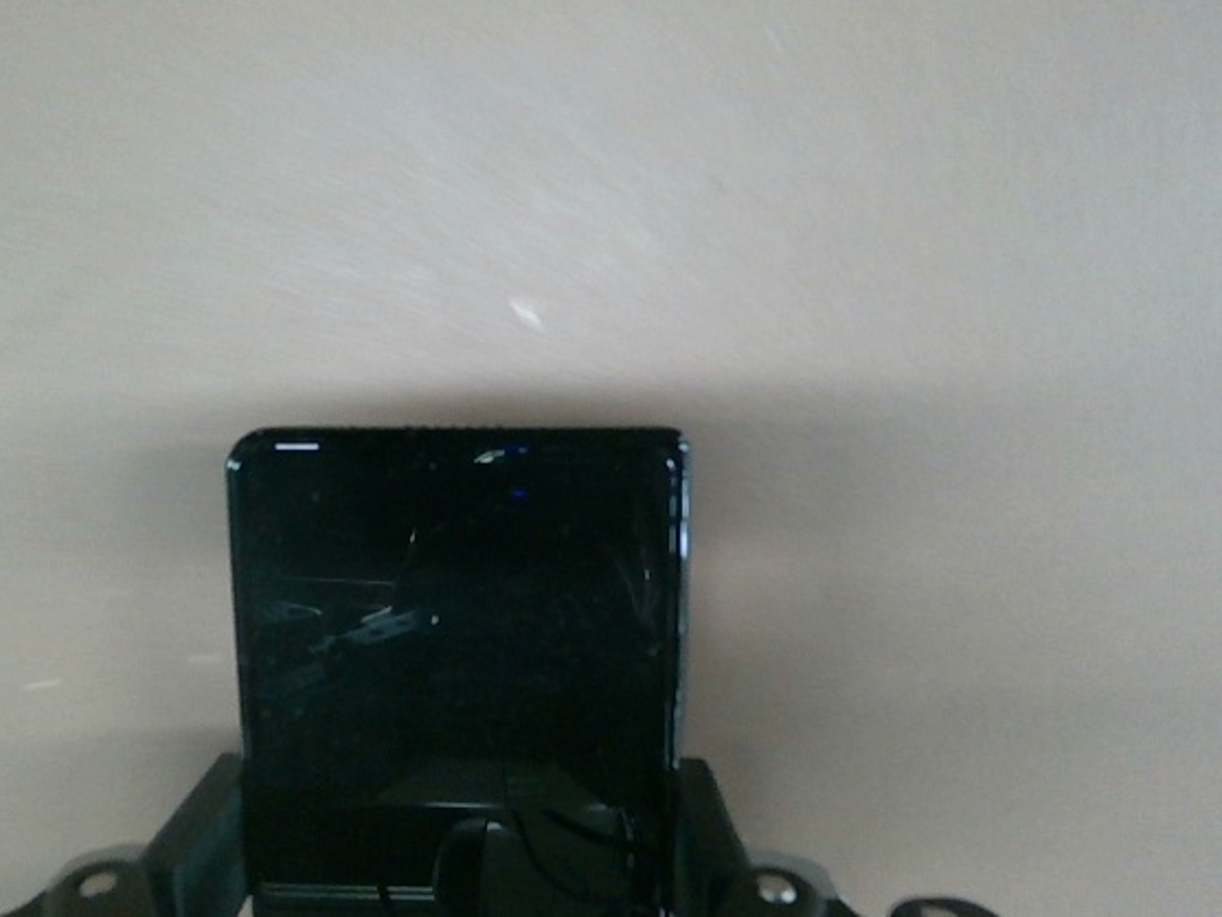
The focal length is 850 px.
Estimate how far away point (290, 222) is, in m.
0.156
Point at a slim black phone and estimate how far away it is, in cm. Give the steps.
Position in the image: (459, 599)
Edge pixels: (242, 717), (676, 717)
Span in the image = 676 - 242 = 434 px
Real span ~ 7.0 cm
Distance = focal length * real span / span in the image = 850 * 7.0 / 434 = 13.7 cm
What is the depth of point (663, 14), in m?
0.150
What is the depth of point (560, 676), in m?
0.136
